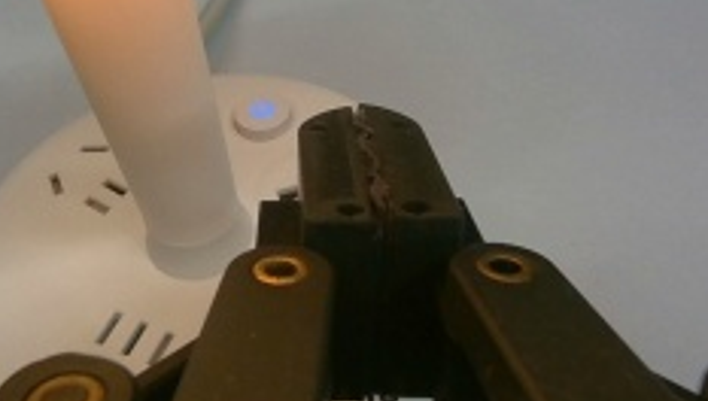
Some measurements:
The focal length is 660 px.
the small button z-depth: 17.5 centimeters.
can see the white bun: False.
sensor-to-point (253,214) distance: 15.6 centimeters.
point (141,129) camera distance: 11.4 centimeters.
